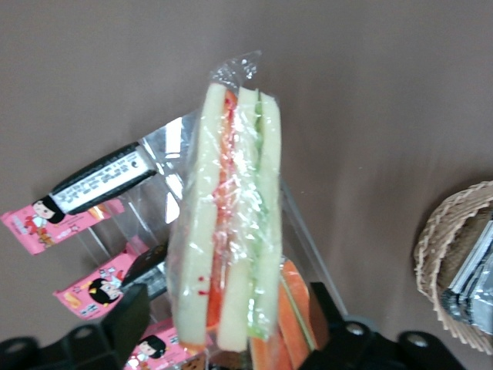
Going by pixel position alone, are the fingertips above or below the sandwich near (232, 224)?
below
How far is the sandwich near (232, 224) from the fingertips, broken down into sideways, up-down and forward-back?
1 millimetre to the right, 35 millimetres up, 4 millimetres back
